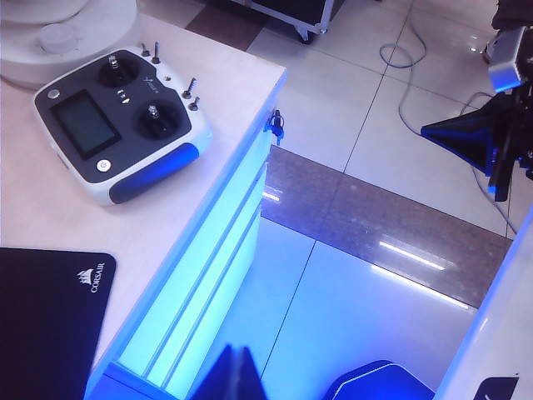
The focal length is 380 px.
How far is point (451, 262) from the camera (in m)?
1.285
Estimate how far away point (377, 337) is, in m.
1.126
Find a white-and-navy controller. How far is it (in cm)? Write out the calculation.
Pixel: (121, 118)
Opposite edges: (59, 155), (191, 89)
Size in pixels = √((191 − 59)² + (155 − 89)²) = 148 px
Real size ≈ 15.1 cm
Depth = focal length × real size ÷ size in pixels = 380 × 15.1 ÷ 148 = 38.8 cm
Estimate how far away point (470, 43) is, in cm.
196.1
